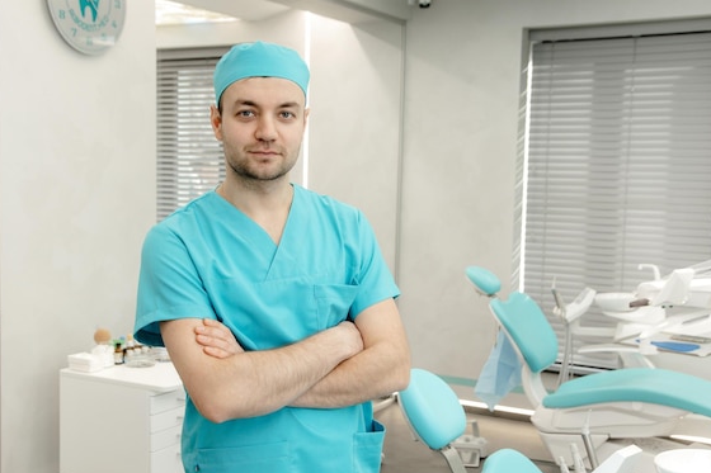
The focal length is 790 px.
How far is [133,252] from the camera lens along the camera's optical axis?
11.0ft

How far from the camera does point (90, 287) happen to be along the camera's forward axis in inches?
125

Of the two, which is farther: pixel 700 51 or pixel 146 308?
pixel 700 51

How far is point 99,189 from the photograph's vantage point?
10.5 ft

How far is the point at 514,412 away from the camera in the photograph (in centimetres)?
495

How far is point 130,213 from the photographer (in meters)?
3.35

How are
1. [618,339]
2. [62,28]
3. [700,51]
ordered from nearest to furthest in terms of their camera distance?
[62,28] < [618,339] < [700,51]

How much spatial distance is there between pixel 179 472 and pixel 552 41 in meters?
3.58

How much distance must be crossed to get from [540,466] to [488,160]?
195 centimetres

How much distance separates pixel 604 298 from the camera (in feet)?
13.1

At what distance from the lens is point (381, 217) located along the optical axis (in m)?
5.31

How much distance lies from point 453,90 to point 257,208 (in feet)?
12.5

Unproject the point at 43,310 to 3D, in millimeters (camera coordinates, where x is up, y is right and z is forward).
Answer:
(-278, -1177, 2970)

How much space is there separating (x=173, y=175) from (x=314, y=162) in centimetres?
125

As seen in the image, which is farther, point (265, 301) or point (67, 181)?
point (67, 181)

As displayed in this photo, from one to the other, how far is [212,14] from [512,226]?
8.03ft

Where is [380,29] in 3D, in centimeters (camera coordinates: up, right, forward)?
(137, 16, 522)

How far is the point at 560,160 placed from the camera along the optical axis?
5083 mm

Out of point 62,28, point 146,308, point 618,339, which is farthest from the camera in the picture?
point 618,339

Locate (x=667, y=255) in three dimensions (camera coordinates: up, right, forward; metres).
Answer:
(-0.12, 1.89, 4.81)

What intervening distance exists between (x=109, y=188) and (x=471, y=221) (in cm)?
262

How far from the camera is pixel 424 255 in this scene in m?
5.33

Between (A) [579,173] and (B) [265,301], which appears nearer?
(B) [265,301]
